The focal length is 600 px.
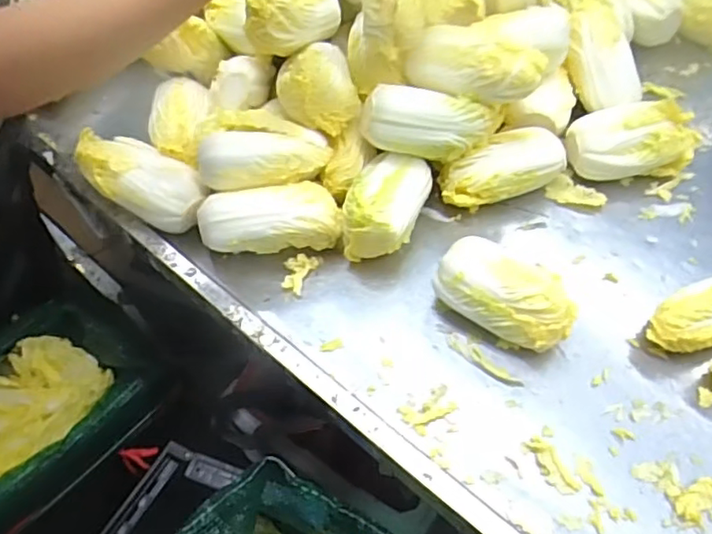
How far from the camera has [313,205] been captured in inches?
24.18

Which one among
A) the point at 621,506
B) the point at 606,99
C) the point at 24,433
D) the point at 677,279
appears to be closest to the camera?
the point at 621,506

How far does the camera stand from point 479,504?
48.1 centimetres

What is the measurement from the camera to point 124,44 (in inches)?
20.05

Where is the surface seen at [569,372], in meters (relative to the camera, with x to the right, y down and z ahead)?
(0.200, 0.099, 0.566)

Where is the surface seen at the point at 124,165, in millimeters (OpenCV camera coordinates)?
(-243, -106, 633)

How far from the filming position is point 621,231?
2.168 ft

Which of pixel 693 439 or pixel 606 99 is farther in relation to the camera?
pixel 606 99

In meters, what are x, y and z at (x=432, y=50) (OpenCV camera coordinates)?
(0.081, -0.228, 0.636)

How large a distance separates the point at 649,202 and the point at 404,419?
38.3cm

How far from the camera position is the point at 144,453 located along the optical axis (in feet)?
2.721

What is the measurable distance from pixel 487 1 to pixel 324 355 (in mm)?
459

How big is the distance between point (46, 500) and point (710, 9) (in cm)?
109.2

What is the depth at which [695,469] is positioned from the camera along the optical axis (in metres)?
0.515

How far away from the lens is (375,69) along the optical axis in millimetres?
681

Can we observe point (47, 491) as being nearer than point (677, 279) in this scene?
No

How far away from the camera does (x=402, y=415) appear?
1.771 ft

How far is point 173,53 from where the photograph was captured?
2.356 feet

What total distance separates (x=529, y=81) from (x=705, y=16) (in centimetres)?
42.1

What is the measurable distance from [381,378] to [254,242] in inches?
7.39

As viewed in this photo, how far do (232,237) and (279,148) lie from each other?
0.103 meters

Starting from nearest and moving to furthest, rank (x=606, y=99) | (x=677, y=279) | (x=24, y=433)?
(x=677, y=279) < (x=606, y=99) < (x=24, y=433)
